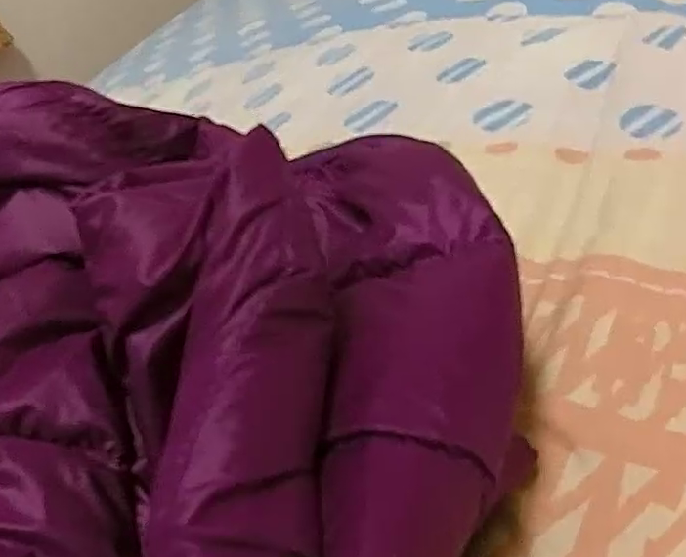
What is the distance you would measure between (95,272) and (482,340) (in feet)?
0.282

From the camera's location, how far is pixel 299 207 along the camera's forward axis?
128mm

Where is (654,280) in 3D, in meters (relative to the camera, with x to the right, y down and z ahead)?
(0.099, -0.004, 0.174)

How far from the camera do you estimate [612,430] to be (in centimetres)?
14.2

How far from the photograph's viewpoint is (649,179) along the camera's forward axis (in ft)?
0.686

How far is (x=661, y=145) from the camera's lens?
22.2 cm

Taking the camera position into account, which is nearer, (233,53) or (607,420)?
(607,420)

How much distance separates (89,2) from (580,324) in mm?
1826

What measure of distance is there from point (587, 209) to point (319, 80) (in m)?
0.235

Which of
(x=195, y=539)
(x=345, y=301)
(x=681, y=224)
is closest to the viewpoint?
(x=195, y=539)

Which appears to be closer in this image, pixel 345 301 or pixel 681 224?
pixel 345 301

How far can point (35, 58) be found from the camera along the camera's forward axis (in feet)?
4.765

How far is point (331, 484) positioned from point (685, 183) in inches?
7.22

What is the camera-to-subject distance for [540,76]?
29.3 centimetres

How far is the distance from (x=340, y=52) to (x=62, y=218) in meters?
0.328

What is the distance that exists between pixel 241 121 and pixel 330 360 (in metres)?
0.304

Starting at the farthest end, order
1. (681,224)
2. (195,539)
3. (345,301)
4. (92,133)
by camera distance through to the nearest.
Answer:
1. (681,224)
2. (92,133)
3. (345,301)
4. (195,539)

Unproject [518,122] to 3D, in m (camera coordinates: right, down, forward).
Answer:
(0.082, -0.075, 0.268)

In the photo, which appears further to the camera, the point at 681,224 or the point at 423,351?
the point at 681,224

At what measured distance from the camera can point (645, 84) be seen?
0.846 ft

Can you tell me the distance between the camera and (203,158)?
15.5cm

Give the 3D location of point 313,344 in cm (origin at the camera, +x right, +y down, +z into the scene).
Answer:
(-0.5, 1.2, 10.9)

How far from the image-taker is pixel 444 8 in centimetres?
42.3
